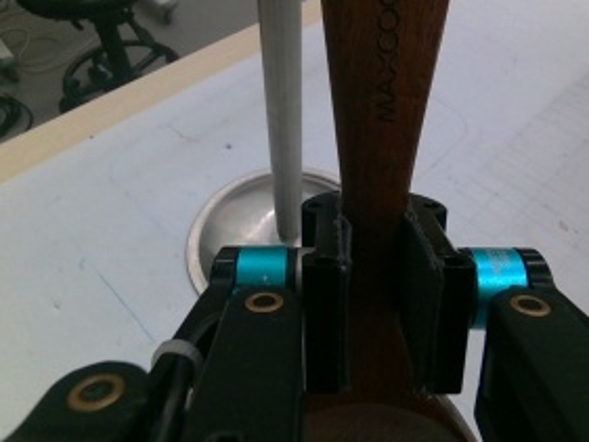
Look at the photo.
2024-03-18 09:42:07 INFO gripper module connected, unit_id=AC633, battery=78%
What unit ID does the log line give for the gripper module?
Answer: The log line gives the unit ID as AC633.
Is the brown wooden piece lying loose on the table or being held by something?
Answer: Held between the gripper's jaws
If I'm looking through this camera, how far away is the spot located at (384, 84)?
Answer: 8 cm
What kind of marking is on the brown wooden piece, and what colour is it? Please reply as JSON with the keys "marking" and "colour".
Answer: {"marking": "lettering", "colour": "black"}
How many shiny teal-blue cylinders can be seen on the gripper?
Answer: There are two shiny teal-blue cylinders on the gripper.
